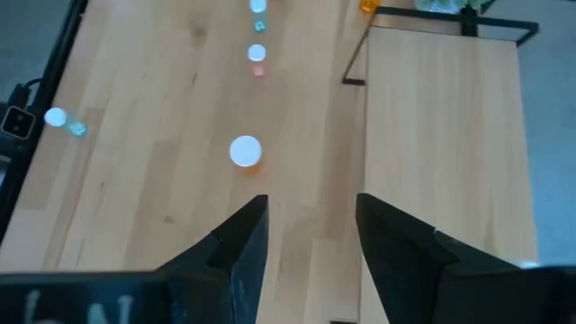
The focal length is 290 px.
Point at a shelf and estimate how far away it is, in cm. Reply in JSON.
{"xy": [441, 135], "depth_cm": 34.8}
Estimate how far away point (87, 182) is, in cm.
46.8
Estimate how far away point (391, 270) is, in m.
0.084
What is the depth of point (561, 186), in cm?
128.0
